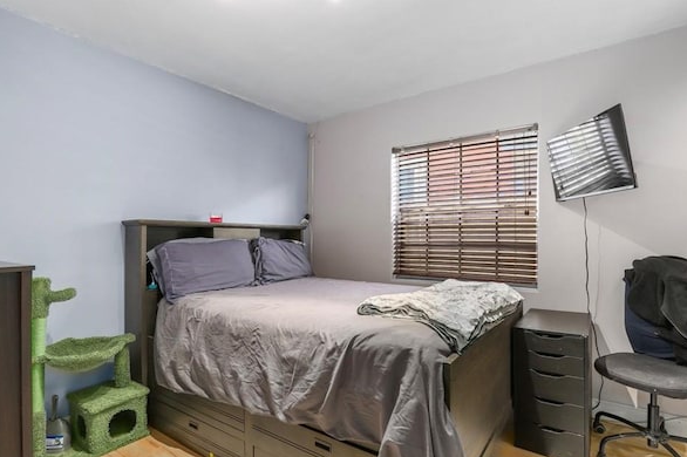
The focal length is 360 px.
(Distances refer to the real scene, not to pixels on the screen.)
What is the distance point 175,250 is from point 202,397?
946mm

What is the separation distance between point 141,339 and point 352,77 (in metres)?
2.43

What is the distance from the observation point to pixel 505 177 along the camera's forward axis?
281 centimetres

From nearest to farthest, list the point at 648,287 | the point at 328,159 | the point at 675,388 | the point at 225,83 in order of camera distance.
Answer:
the point at 675,388, the point at 648,287, the point at 225,83, the point at 328,159

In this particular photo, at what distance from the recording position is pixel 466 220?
3.01m

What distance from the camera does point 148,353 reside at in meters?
2.36

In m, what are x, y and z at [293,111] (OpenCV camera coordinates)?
(-0.50, -1.19, 3.70)

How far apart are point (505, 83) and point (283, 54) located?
1697 mm

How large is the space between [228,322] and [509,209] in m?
2.19

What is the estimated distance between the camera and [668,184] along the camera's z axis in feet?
7.13

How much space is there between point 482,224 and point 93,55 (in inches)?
119

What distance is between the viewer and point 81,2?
2.03 meters

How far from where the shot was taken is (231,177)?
3249 millimetres

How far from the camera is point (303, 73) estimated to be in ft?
9.33

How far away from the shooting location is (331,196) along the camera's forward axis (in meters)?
3.83

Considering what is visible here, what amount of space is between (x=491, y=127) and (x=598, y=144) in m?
0.77

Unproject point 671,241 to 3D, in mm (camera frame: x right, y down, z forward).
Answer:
(2017, 83, 2158)

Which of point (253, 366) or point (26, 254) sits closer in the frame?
point (253, 366)

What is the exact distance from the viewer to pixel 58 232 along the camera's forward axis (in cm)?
224

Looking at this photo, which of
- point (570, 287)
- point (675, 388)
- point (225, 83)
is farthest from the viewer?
point (225, 83)

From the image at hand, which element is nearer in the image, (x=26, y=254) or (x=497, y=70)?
(x=26, y=254)

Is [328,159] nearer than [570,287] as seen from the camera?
No

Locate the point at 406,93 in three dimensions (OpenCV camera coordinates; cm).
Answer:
(56, -120, 320)
